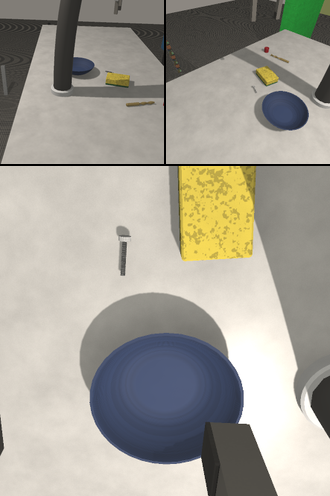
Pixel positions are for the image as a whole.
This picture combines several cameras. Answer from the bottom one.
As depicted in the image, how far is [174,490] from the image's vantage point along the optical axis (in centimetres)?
50.0

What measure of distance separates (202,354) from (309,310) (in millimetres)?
117

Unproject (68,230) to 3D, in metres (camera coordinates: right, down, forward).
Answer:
(-0.094, -0.097, 0.370)

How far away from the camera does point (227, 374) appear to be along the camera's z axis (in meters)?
0.405

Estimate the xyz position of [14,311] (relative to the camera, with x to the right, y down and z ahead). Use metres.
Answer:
(-0.159, -0.021, 0.402)

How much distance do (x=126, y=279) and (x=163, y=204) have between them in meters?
0.081

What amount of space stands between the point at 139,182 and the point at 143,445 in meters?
0.278

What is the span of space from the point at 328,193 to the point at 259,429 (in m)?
0.264

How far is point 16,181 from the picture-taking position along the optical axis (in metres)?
0.352

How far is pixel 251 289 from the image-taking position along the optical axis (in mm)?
397

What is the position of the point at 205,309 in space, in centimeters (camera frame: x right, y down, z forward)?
(4.1, -2.2, 40.4)

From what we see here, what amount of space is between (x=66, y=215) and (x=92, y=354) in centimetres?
14.8

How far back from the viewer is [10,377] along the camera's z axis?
433 mm

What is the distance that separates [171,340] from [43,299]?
0.455ft

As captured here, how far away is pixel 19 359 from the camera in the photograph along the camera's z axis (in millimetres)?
424

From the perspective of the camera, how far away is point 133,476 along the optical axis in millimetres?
491

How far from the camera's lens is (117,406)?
43.2 cm

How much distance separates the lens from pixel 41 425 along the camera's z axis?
459 millimetres
